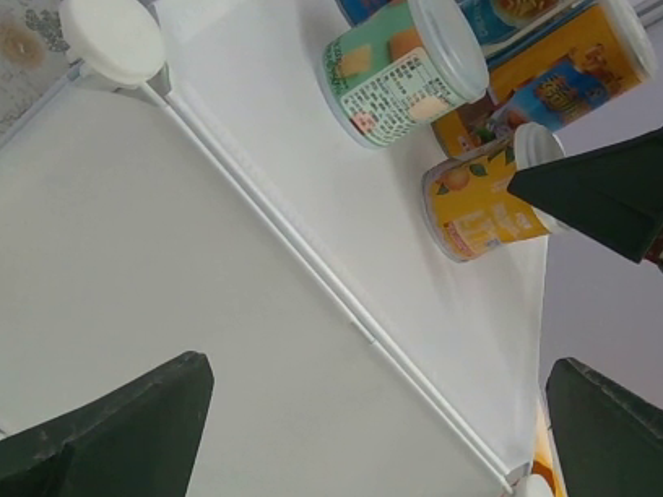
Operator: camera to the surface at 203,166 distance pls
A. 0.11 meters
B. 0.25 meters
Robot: B
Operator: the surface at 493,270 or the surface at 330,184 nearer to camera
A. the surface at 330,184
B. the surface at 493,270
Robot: A
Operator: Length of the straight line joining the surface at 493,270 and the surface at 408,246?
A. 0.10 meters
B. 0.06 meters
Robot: A
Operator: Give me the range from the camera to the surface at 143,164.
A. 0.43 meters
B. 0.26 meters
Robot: B
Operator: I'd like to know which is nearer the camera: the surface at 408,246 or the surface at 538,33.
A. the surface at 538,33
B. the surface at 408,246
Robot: B
